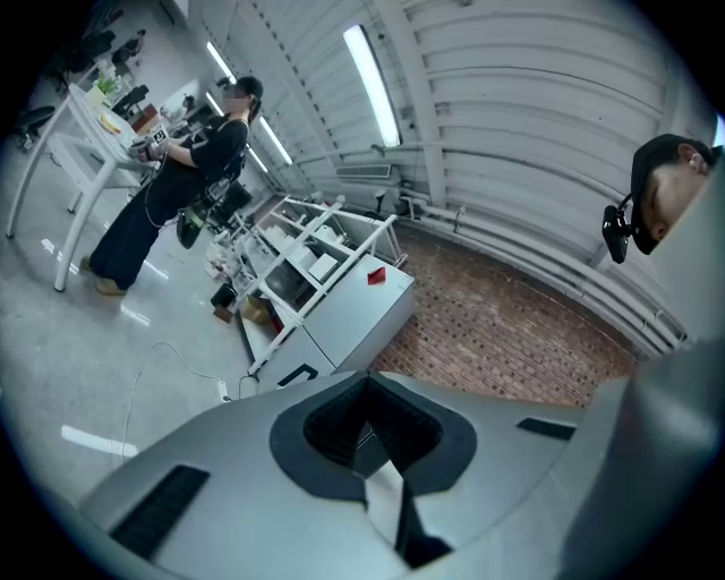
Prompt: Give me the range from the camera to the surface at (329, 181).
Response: Around 359 cm.

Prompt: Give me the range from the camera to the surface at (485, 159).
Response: Around 126 cm.

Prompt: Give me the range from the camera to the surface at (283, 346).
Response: Around 134 cm.

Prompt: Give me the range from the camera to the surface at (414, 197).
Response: Around 208 cm.

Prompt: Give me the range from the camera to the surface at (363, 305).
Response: Around 128 cm.

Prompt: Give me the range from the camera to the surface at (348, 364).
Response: Around 120 cm.

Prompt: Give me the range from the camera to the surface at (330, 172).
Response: About 326 cm from the camera.

